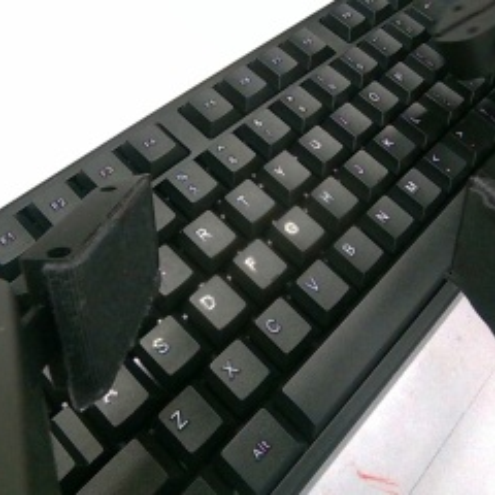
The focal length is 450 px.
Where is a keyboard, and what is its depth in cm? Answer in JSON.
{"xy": [310, 157], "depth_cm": 16.9}
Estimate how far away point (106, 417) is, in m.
0.120
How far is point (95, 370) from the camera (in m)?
0.080
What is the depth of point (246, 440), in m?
0.122
